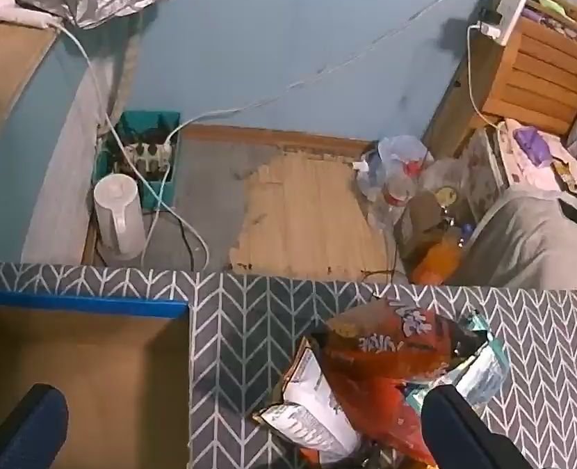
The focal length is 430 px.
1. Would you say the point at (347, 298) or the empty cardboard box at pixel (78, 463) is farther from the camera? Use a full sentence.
Measured from the camera, the farther of the point at (347, 298) and the empty cardboard box at pixel (78, 463) is the point at (347, 298).
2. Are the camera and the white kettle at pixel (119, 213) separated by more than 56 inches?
No.
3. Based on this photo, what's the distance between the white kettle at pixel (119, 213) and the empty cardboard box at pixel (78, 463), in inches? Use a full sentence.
The vector from the white kettle at pixel (119, 213) to the empty cardboard box at pixel (78, 463) has a length of 31.2 inches.
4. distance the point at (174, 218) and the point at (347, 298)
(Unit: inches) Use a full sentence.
distance from the point at (174, 218) to the point at (347, 298) is roughly 38.0 inches
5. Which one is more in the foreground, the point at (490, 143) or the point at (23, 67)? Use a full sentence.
Comparing the point at (490, 143) and the point at (23, 67), the smaller distance from the camera belongs to the point at (23, 67).
